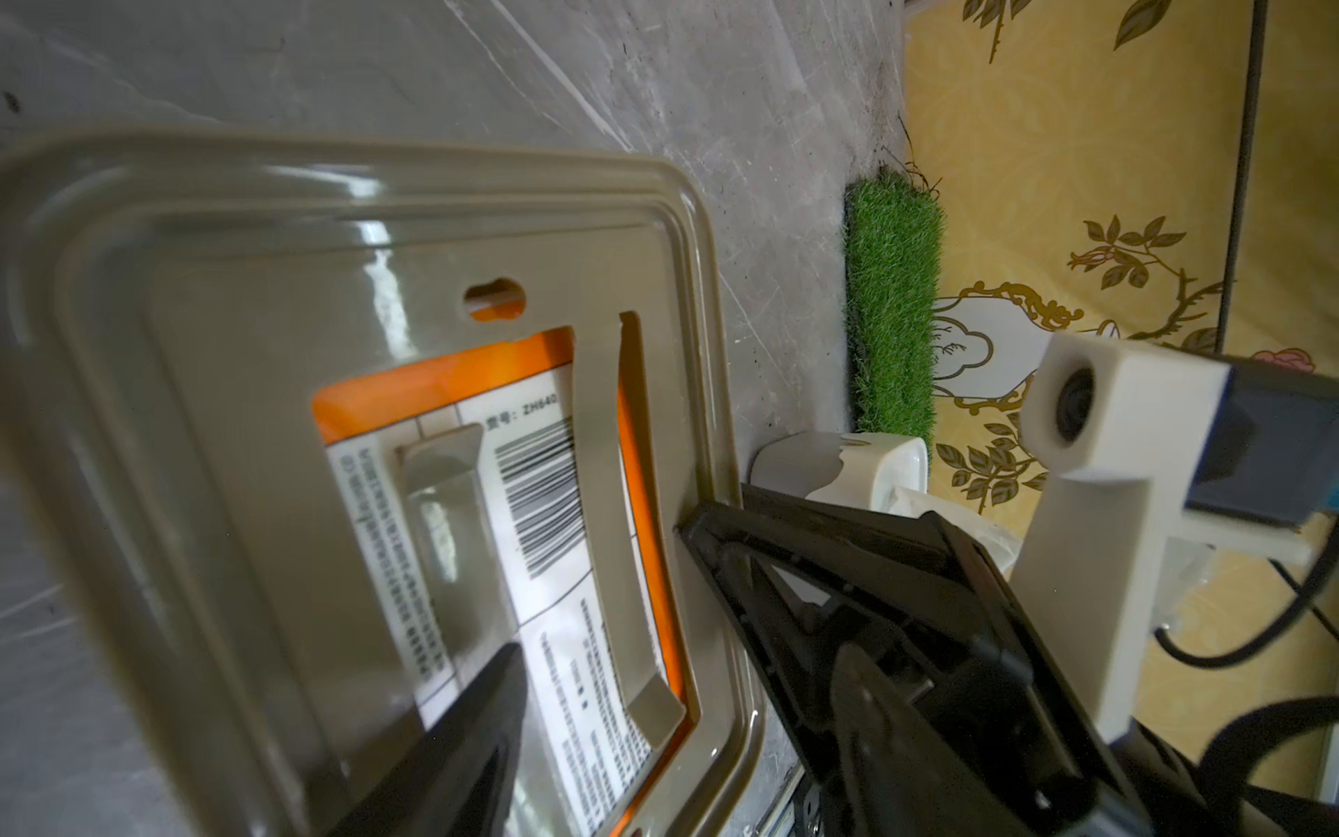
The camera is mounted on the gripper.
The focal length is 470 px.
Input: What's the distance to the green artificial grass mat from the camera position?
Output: 477 millimeters or so.
